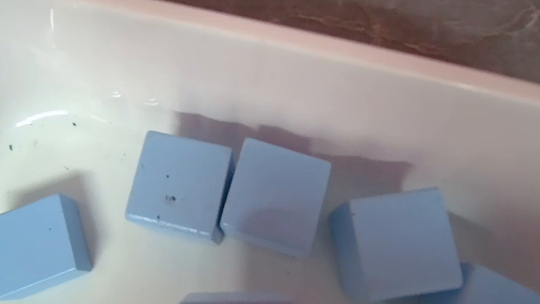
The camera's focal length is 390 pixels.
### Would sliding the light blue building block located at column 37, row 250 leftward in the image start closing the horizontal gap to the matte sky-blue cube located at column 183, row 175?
no

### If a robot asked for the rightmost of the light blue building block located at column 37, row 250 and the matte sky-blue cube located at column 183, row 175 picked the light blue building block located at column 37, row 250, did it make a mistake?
yes

